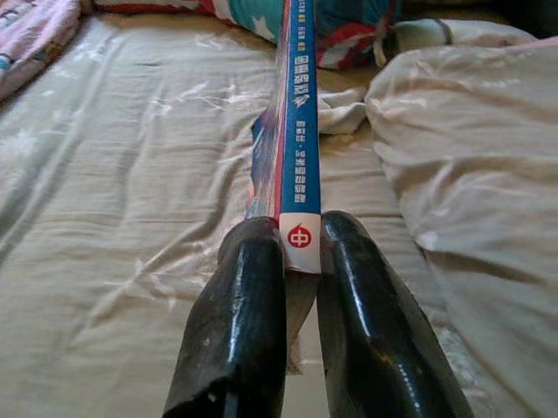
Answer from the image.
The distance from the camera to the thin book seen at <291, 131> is 11.0 cm.
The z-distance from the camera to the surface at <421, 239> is 38.6 cm.
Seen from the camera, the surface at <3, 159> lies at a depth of 57.3 cm.
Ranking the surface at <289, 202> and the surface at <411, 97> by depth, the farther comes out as the surface at <411, 97>.
